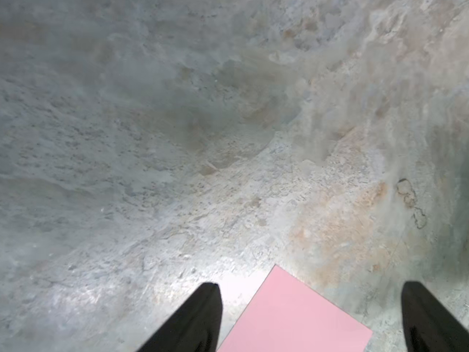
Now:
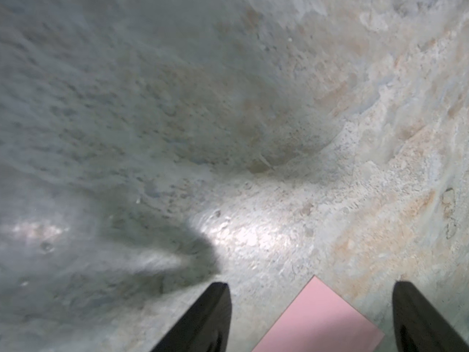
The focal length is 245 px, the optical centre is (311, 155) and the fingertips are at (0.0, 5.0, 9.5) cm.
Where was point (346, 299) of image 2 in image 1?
[315, 288]
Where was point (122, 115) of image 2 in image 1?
[107, 142]
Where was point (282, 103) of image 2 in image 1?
[218, 123]
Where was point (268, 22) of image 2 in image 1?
[198, 72]
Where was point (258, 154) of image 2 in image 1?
[205, 161]
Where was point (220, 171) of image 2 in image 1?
[178, 175]
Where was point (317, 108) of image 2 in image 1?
[248, 124]
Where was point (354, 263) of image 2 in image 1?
[314, 251]
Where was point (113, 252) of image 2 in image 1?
[107, 236]
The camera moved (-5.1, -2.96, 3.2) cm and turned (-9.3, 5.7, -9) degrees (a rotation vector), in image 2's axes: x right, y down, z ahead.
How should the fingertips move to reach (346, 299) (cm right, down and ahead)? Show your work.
Match in image 1: (315, 288)
Lens distortion: small
With the camera's turn undone = (315, 288) rotated by (9.3, -5.7, 9) degrees = (275, 238)
Parallax in x = 275 - 346 = -71 px
Pixels from centre = 275 - 311 = -36 px
Depth = (focal length · move right - pixels from centre · move ahead) / parallax = (245 · (-5.1) - (-36) · 3.2) / (-71) = (-1249.5 - (-115.2)) / (-71) = -1134.3 / (-71) = 16.0 cm
Right of the camera ≈ 2.3 cm
Down from the camera ≈ 8.8 cm
Offset = (right, down, depth) - fingertips = (2.3, 8.8, 16.0) - (0.0, 5.0, 9.5) = (2.3, 3.8, 6.5) cm
If I closed now, would that point be between the fingertips? no
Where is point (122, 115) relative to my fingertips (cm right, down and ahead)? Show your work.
Match in image 1: (107, 142)
Lens distortion: small
With the camera's turn undone = (107, 142) rotated by (9.3, -5.7, 9) degrees = (62, 60)
Parallax in x = 62 - 122 = -60 px
Pixels from centre = 62 - 311 = -249 px
Depth = (focal length · move right - pixels from centre · move ahead) / parallax = (245 · (-5.1) - (-249) · 3.2) / (-60) = (-1249.5 - (-796.8)) / (-60) = -452.7 / (-60) = 7.5 cm
Right of the camera = (x - centre x) · depth / focal length = (122 - 311) · 7.5 / 245 = -5.8 cm
Down from the camera = (y - centre y) · depth / focal length = (115 - 155) · 7.5 / 245 = -1.2 cm
Offset = (right, down, depth) - fingertips = (-5.8, -1.2, 7.5) - (0.0, 5.0, 9.5) = (-5.8, -6.2, -2.0) cm
If I closed now, would that point be between the fingertips? no
